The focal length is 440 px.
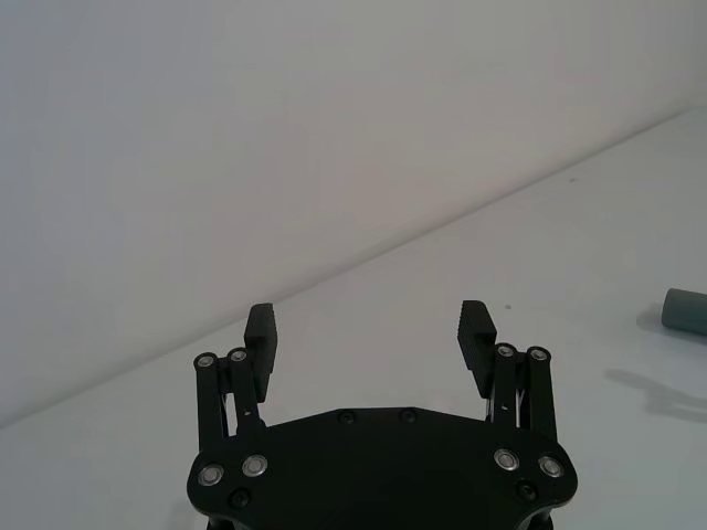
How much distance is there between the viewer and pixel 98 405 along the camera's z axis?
364 mm

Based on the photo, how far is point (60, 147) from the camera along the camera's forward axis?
0.371 m

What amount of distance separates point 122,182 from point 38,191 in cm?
6.6

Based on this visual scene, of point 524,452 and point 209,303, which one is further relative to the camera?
point 209,303

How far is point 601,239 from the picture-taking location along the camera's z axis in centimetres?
49.1

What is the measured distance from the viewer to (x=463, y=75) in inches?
20.45

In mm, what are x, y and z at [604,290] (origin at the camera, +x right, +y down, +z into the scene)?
(244, 32, 422)

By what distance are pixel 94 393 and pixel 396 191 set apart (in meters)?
0.387

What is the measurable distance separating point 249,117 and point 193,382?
258 millimetres

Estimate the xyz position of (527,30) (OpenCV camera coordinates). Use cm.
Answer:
(21.3, -28.3, 53.5)

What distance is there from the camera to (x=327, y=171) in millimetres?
500

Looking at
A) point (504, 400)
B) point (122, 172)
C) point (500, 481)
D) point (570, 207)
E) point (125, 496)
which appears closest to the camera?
point (500, 481)

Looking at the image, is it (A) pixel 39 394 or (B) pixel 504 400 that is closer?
(B) pixel 504 400

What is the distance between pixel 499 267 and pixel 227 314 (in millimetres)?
308

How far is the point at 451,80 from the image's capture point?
515mm

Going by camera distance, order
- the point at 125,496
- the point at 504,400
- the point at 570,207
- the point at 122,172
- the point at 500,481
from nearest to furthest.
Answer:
the point at 500,481, the point at 504,400, the point at 125,496, the point at 122,172, the point at 570,207

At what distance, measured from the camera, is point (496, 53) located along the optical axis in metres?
0.528

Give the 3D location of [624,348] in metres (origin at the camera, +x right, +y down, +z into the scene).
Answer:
(0.224, 0.075, 0.359)

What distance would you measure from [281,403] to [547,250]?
337mm

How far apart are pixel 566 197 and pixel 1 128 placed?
618 millimetres

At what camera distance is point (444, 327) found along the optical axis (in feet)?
1.364

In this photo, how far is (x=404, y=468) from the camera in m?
0.101

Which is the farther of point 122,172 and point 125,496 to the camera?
point 122,172
